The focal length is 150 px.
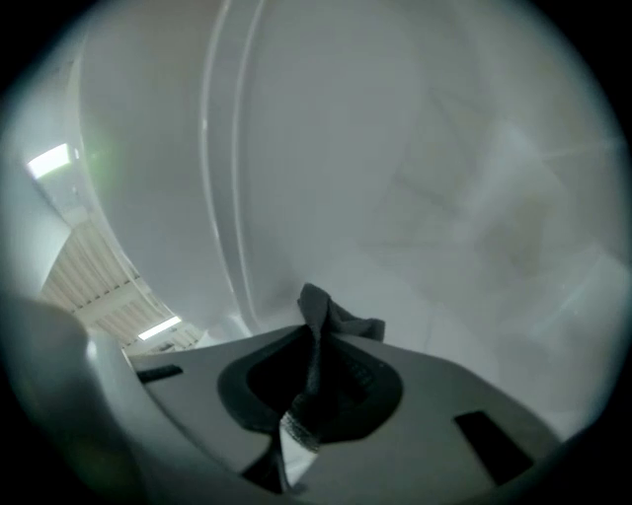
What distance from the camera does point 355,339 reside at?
77 millimetres

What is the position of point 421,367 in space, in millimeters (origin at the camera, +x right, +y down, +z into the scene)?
(43, 48, 44)

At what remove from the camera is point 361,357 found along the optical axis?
6.2 centimetres

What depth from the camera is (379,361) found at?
0.054 meters

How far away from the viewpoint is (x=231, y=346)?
0.060 m

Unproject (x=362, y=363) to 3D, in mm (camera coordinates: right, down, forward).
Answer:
(23, 54, 60)

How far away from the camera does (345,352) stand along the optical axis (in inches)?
2.86

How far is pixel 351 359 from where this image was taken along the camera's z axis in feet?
0.221

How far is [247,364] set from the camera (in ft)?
0.167

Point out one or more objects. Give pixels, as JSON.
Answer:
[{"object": "cloth", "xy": [332, 322]}, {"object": "cabinet", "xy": [394, 177]}]

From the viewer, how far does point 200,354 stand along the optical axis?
0.047 metres
